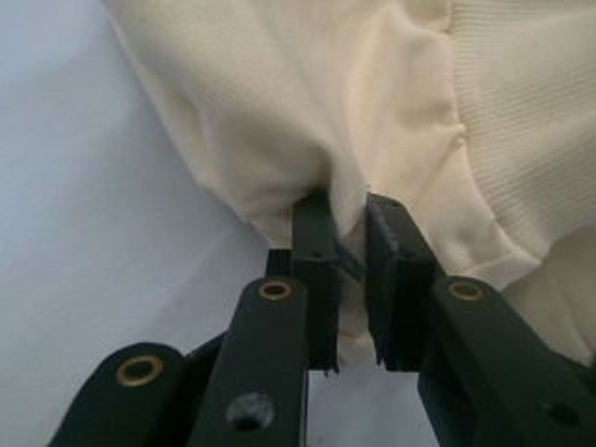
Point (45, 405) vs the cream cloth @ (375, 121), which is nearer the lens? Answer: Should be point (45, 405).
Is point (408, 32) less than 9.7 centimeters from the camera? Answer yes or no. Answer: No.
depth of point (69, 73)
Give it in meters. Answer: I'd say 0.181 meters.
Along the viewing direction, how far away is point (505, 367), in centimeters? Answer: 5.5 centimeters from the camera.
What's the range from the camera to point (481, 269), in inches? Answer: It's 5.1 inches away.
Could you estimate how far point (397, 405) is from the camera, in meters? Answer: About 0.135 meters from the camera.
